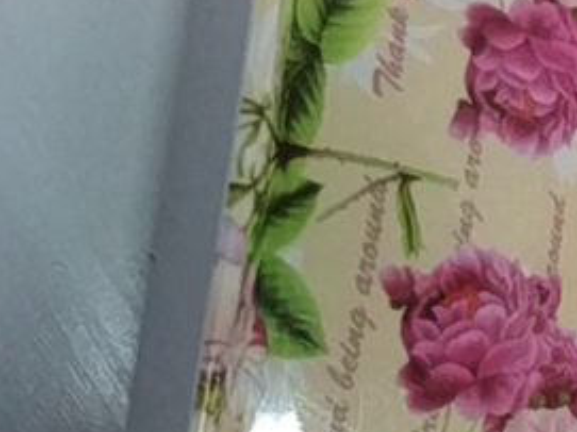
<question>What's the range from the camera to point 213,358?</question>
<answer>It's 0.101 meters away.</answer>
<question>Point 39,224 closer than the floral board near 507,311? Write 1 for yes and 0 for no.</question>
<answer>1</answer>
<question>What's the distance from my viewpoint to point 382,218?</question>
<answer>Close to 0.111 meters.</answer>
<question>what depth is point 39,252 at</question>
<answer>Estimated at 0.096 meters.</answer>
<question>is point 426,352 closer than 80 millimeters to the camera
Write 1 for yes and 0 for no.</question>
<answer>0</answer>
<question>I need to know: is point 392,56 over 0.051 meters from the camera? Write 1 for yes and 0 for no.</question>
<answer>1</answer>
